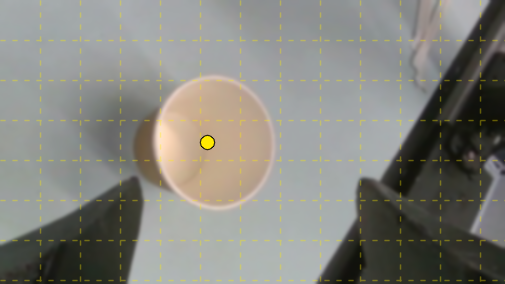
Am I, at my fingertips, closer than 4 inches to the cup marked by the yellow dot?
no

